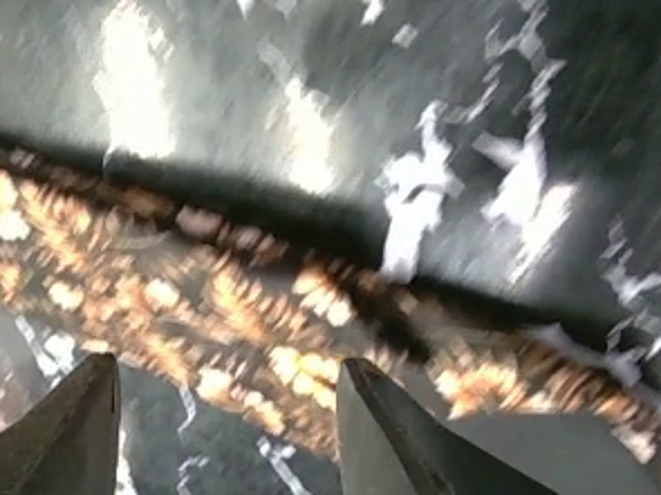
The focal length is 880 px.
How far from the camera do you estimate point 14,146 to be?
7.28 inches

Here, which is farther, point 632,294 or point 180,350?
point 180,350

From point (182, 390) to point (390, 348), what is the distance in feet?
0.32

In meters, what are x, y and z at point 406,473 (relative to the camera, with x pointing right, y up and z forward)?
(0.008, -0.024, 0.095)

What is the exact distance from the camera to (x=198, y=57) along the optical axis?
0.14m

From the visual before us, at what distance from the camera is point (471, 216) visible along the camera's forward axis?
14.0 cm

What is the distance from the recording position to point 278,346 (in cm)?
18.0

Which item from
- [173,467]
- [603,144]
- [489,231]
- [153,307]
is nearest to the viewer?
[603,144]

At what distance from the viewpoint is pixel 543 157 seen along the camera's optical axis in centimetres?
12.6

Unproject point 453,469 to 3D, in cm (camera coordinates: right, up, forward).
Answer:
(1.3, -2.4, 9.7)

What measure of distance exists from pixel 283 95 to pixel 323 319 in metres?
0.05

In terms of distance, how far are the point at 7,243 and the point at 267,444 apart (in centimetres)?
9.0

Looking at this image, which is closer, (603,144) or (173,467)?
(603,144)

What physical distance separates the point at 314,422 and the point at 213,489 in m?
0.10

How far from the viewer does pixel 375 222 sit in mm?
151

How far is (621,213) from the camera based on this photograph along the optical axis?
0.13 meters

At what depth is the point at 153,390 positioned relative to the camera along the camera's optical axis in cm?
24.9

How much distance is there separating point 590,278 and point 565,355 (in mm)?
18

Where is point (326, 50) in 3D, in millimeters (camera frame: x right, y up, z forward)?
(-1, 28, 128)

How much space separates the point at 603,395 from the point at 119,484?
9.10 inches

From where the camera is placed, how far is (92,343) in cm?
22.4

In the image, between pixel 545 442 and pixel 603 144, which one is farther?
pixel 545 442

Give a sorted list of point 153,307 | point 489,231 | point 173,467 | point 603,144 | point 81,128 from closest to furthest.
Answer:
point 603,144 < point 489,231 < point 81,128 < point 153,307 < point 173,467
